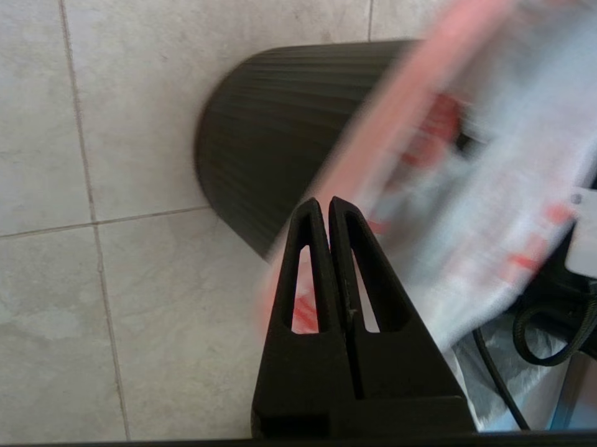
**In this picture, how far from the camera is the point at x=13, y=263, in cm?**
33.1 cm.

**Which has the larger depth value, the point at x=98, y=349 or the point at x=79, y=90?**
The point at x=98, y=349.

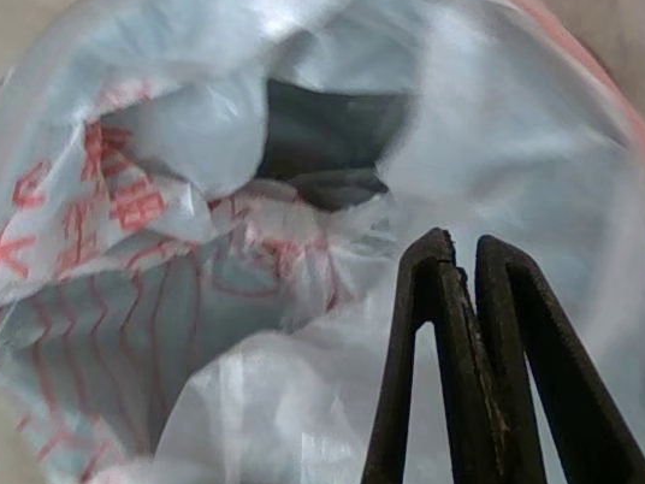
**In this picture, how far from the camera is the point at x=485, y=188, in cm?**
22.0 cm.

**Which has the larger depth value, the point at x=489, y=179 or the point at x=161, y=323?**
The point at x=161, y=323.

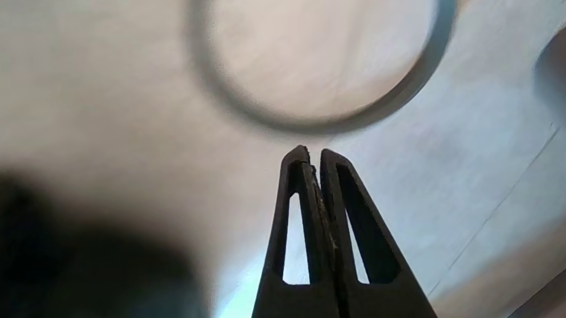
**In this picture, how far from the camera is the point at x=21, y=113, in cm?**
43.1 cm.

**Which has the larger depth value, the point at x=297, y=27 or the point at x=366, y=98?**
The point at x=366, y=98.

